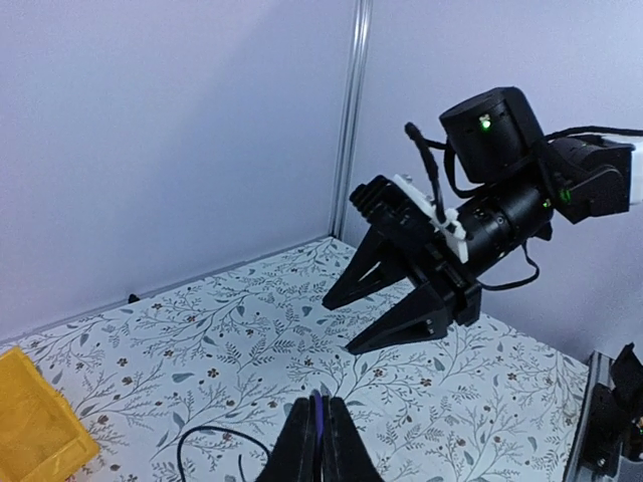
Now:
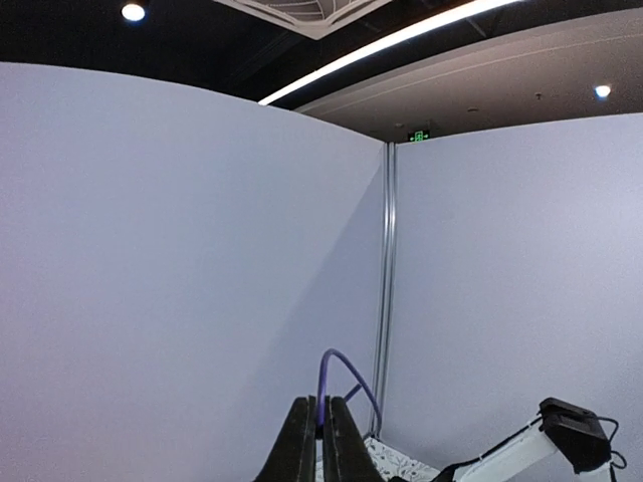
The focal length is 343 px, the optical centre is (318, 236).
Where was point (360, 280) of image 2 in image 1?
[325, 46]
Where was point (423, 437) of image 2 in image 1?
hidden
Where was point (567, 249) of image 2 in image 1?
[581, 29]
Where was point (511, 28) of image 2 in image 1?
out of view
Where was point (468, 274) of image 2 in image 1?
[459, 46]
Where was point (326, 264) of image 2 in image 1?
[285, 14]
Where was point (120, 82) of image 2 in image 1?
out of view
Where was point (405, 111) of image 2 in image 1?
out of view
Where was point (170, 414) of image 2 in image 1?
[71, 186]
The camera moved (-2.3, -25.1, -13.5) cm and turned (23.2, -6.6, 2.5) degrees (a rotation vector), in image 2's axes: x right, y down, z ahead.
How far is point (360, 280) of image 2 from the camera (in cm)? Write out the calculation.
Same point in image 1: (325, 46)
Lens distortion: too large to triangulate
Estimated depth: about 95.1 cm
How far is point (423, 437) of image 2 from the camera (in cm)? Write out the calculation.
Same point in image 1: hidden, so can't triangulate
Estimated depth: about 87.9 cm
